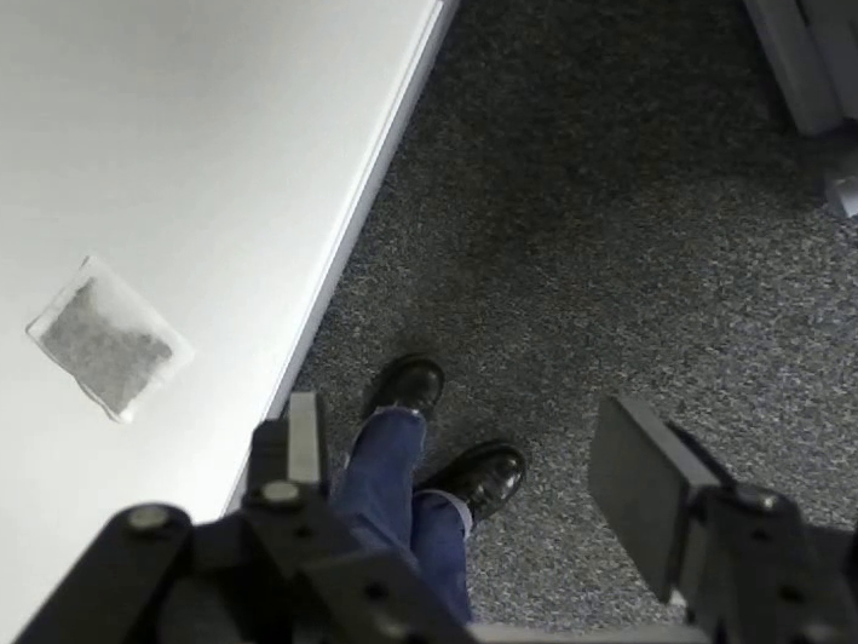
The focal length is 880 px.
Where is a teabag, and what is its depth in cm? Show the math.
Pixel: (108, 346)
Endpoints: (60, 293), (158, 389)
Span in pixels = √((158 - 60)² + (389 - 293)²) = 137 px
True span ≈ 7.6 cm
Distance from the camera = focal length · true span / span in pixels = 880 · 7.6 / 137 = 48.8 cm
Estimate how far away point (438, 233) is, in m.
1.405
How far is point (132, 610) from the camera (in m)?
0.098
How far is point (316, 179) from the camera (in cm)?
44.8
